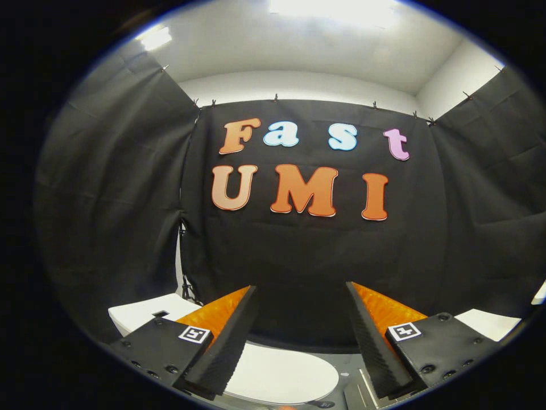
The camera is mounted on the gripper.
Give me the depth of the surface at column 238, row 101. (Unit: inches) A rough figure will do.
57 in

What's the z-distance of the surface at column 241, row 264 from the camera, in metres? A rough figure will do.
1.11 m

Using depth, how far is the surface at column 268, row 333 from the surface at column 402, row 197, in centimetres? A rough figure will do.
144 cm

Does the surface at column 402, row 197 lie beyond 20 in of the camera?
yes

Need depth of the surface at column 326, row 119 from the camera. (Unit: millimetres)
1162 mm

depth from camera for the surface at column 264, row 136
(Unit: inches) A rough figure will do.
48 in

